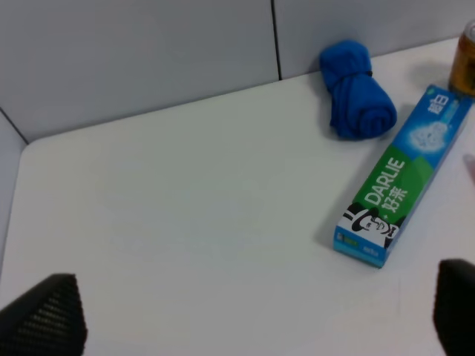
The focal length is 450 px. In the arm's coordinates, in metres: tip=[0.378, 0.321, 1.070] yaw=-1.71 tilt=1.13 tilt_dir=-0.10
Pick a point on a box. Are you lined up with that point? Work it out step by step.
Box: pixel (401, 188)
Spot straight below the gripper: below the image
Gap right in the image ≈ 0.143 m
Gap up in the image ≈ 0.249 m
Image right, in the arm's axes = (cos(yaw), sin(yaw)) = (cos(-1.71), sin(-1.71)) = (-0.139, -0.990)
Image up, in the arm's axes = (-sin(yaw), cos(yaw)) = (0.990, -0.139)
Move = gap right × image right + gap up × image up = 0.143 × (-0.139, -0.990) + 0.249 × (0.990, -0.139) = (0.227, -0.176) m
Goal = tip + move = (0.378, 0.321) + (0.227, -0.176) = (0.605, 0.145) m
Length of the move = √(0.227² + (-0.176)²) = 0.287 m
Lined up (within 0.02 m)? 0.287 ≥ 0.02, so no
